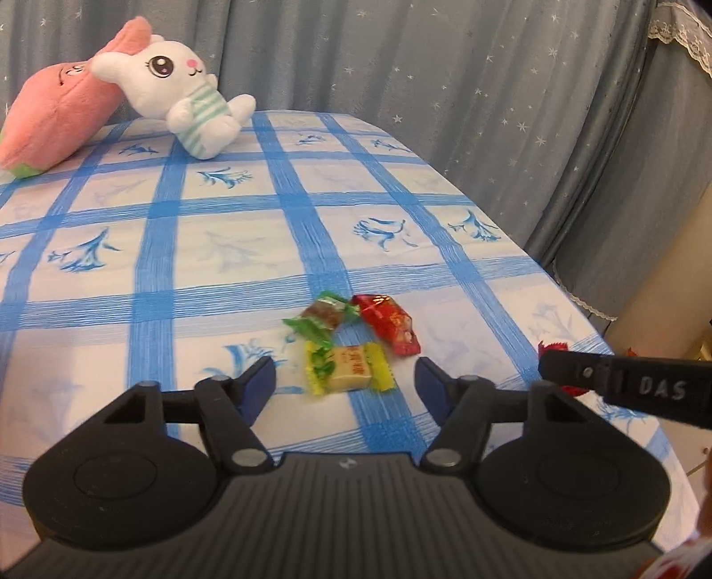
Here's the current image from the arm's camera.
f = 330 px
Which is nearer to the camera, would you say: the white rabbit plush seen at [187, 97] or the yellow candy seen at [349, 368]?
That would be the yellow candy.
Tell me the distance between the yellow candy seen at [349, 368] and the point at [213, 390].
Estimated: 88 mm.
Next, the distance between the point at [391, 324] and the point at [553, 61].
Somewhere around 960 mm.
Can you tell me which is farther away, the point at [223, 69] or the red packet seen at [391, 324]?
The point at [223, 69] is further.
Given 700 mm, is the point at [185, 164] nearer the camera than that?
yes
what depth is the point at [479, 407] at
Looks like 79 mm.
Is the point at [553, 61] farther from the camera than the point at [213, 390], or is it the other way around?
The point at [553, 61], it's more distant.
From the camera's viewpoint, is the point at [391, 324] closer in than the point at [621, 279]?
yes
